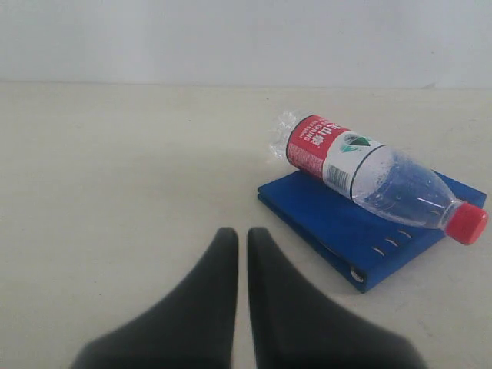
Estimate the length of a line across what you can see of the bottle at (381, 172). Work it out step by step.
Real size ≈ 5.3 cm
Endpoints: (364, 207), (393, 149)
Apparent size = √((393 - 364)² + (207 - 149)²) = 65 px
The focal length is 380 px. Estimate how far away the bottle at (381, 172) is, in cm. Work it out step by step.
Depth = focal length · real size / apparent size = 380 · 5.3 / 65 = 31.0 cm
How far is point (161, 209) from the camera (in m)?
0.406
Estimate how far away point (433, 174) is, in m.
0.304
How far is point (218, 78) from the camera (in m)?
0.689
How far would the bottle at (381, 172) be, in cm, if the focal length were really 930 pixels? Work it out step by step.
Depth = focal length · real size / apparent size = 930 · 5.3 / 65 = 75.8 cm
